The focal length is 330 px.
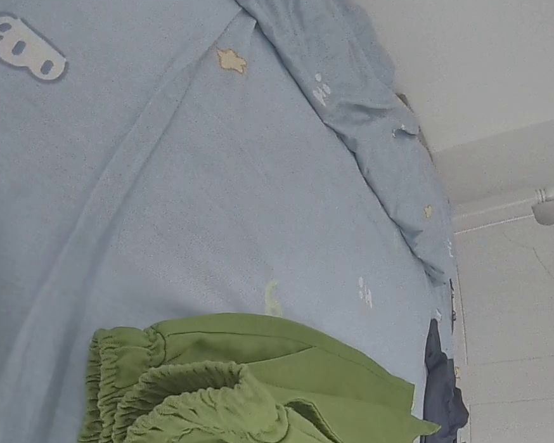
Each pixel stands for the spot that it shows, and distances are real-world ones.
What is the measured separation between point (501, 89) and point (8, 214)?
1796 millimetres

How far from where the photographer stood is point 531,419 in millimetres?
672

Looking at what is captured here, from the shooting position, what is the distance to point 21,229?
12.3 cm

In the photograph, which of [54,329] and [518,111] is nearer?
[54,329]

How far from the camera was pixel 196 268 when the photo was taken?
19.9cm

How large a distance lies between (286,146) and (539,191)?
127.1 centimetres

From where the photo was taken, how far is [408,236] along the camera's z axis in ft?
2.243

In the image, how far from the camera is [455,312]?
1020mm

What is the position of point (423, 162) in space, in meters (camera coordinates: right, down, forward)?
(0.339, -0.151, 0.758)

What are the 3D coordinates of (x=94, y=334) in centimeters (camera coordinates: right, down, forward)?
(-8.1, 4.5, 12.7)

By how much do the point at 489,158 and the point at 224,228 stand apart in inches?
64.98

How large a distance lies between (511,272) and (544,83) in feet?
3.186

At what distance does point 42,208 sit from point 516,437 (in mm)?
1127

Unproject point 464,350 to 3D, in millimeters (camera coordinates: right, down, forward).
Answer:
(633, 392, 938)

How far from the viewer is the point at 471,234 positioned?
1200 mm

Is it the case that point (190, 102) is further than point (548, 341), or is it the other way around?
point (548, 341)

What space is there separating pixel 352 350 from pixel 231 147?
8.83 inches

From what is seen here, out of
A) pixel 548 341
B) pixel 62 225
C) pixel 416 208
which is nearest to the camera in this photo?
pixel 62 225

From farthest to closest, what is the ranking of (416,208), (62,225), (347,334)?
(416,208), (347,334), (62,225)

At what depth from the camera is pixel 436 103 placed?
1.499m

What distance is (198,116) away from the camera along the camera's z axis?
25.1 cm

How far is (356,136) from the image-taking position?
509 mm

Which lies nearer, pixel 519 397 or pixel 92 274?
pixel 92 274
